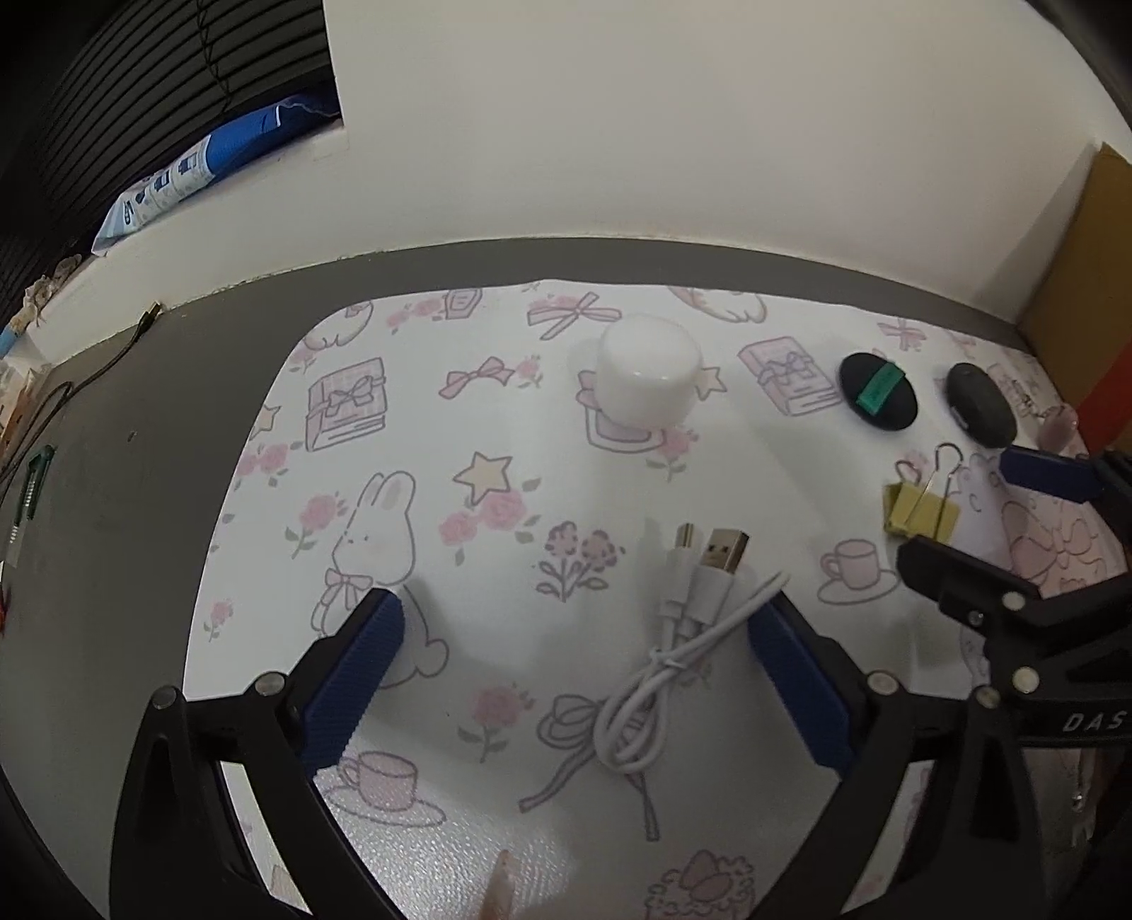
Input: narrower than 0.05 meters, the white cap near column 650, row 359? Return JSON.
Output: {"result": true}
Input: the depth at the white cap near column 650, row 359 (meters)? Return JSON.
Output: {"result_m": 0.130}
